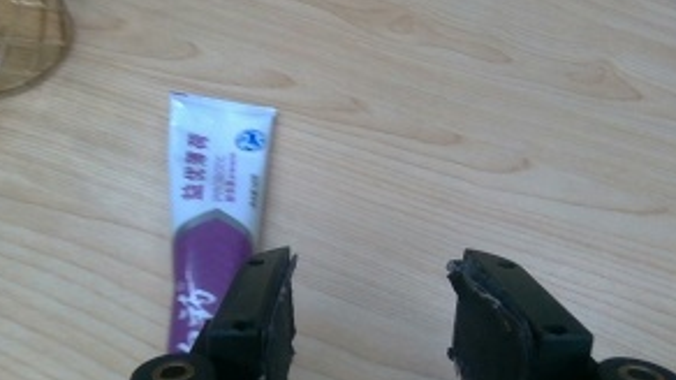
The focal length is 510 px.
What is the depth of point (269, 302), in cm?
8.4
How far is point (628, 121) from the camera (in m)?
0.245
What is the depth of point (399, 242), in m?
0.213
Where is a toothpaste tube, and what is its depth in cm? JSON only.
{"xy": [218, 128], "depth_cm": 21.7}
